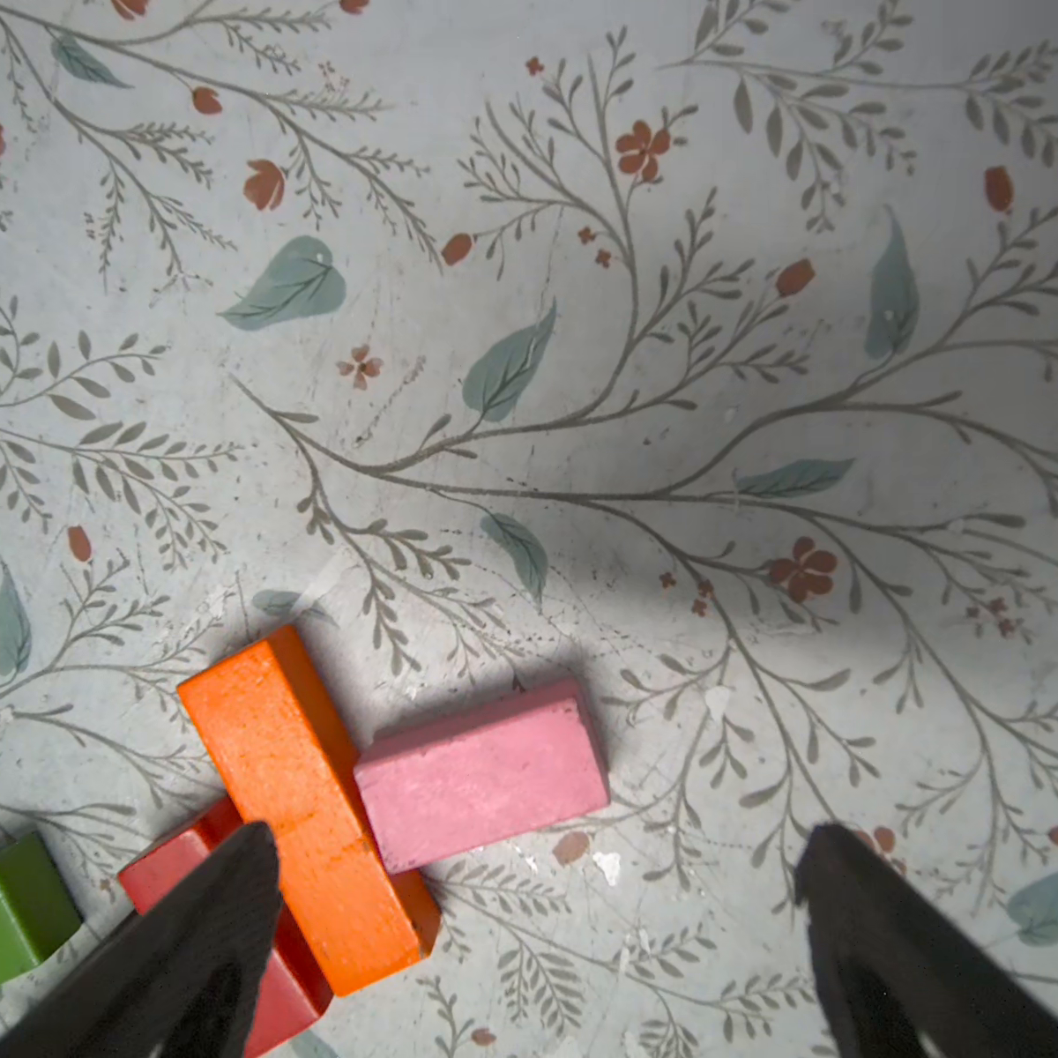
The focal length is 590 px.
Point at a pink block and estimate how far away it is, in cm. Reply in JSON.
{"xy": [488, 773], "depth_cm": 14.8}
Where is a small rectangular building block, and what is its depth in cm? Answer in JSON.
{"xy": [265, 718], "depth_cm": 15.1}
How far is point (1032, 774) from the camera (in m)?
0.155
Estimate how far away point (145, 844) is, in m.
0.174
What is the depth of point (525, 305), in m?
0.152
